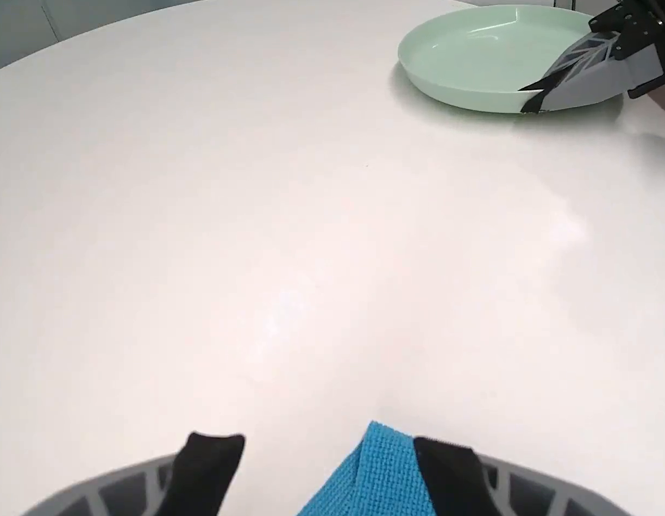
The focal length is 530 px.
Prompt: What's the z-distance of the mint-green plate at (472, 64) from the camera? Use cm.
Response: 45.3 cm

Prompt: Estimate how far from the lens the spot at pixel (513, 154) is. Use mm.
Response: 358 mm

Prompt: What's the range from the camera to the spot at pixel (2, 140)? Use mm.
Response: 515 mm

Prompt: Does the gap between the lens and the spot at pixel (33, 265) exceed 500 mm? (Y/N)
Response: N

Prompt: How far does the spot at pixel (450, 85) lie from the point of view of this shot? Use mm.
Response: 394 mm

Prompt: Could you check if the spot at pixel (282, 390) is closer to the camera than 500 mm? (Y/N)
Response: Y

